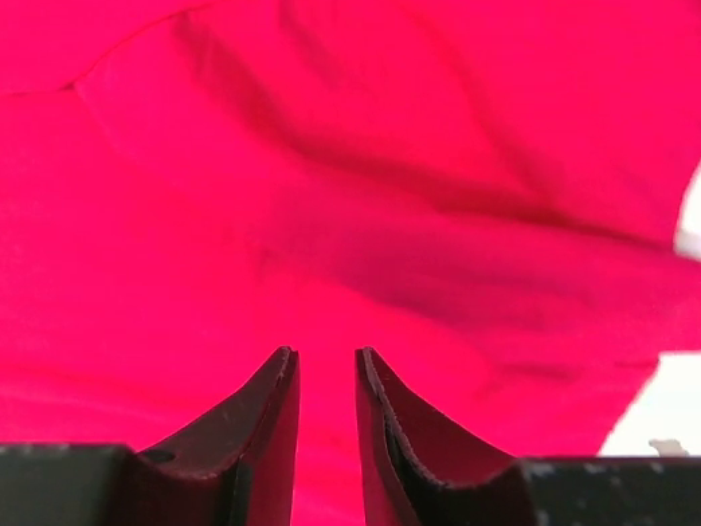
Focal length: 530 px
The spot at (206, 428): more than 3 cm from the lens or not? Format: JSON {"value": true}
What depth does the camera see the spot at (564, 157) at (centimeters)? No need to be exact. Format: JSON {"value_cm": 16}
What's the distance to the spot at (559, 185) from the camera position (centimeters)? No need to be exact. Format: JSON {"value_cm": 17}
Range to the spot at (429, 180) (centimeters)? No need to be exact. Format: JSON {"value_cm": 17}
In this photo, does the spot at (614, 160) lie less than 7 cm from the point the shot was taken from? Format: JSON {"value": false}
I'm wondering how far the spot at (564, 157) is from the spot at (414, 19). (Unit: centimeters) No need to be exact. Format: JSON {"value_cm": 6}
